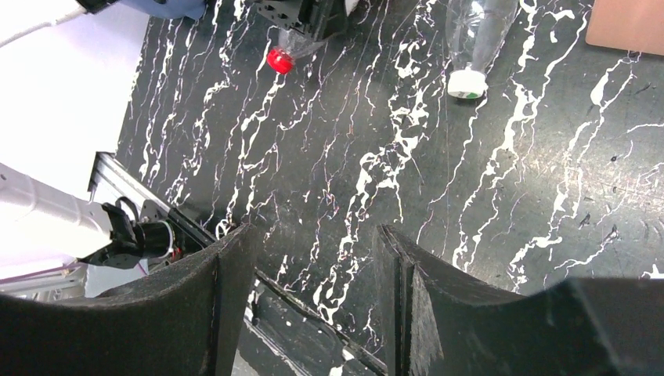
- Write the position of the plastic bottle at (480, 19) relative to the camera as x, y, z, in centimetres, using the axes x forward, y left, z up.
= (29.9, -13.2, 15.3)
